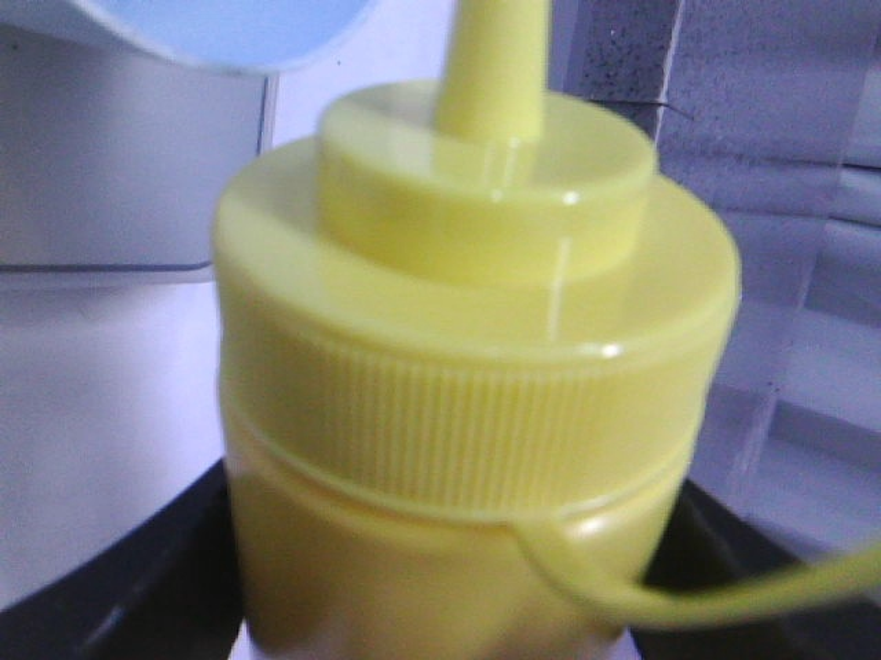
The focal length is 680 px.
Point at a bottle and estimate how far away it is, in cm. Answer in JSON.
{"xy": [478, 305], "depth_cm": 6.4}
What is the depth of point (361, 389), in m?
0.06
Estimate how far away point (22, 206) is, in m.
0.16
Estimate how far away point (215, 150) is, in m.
0.19
